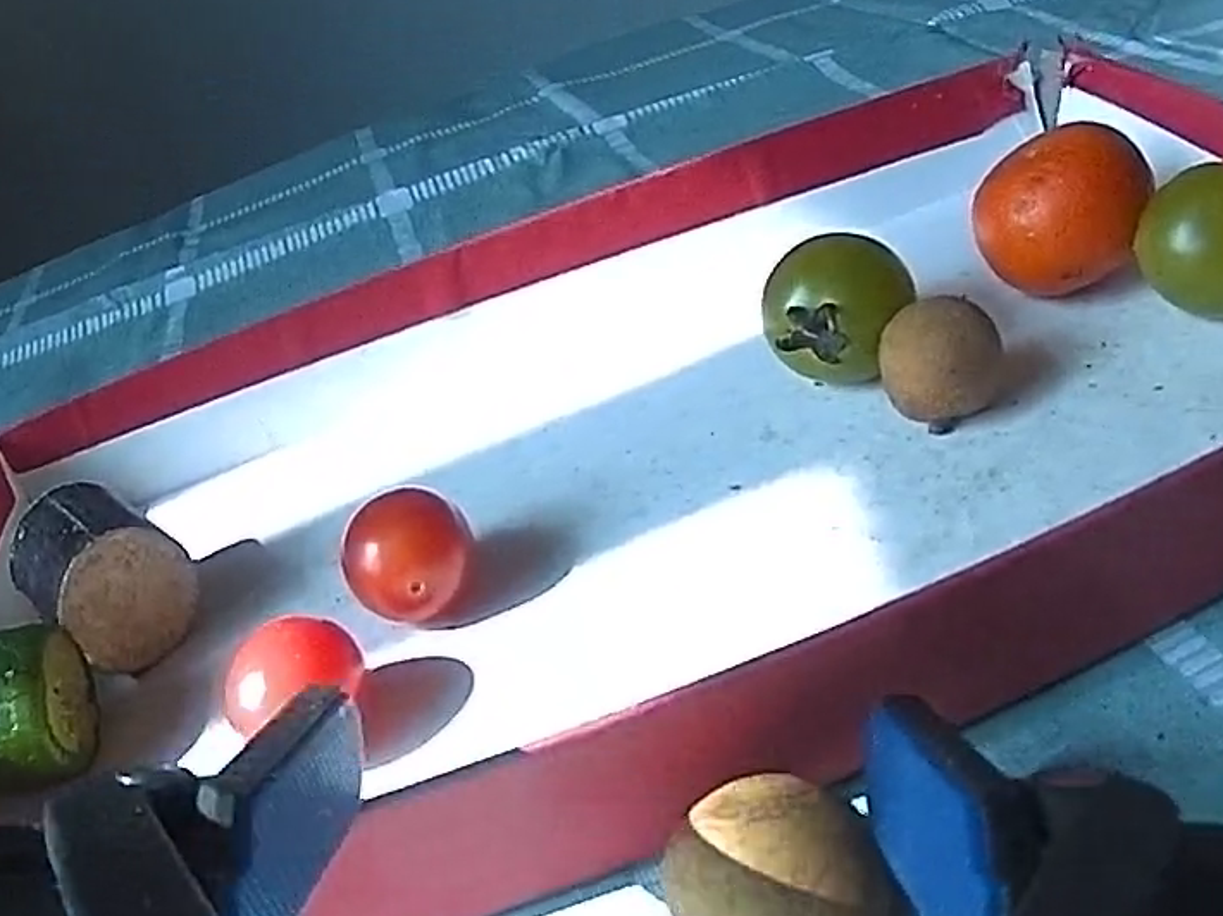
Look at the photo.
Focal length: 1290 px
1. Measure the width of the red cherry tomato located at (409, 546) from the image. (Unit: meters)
0.025 metres
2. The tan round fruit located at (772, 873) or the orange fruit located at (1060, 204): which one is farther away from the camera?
the orange fruit
